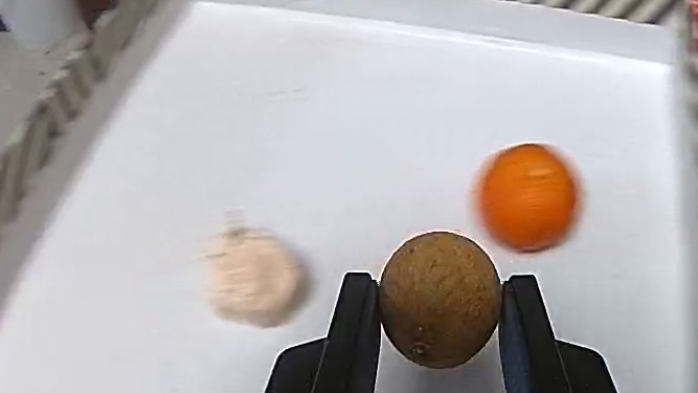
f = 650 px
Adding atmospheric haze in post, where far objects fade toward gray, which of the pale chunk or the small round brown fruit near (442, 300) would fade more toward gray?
The pale chunk
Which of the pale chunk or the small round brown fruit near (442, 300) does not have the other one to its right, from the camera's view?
The small round brown fruit
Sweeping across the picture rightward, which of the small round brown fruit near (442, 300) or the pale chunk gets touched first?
The pale chunk
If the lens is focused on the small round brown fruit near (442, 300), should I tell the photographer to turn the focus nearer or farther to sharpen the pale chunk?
Farther
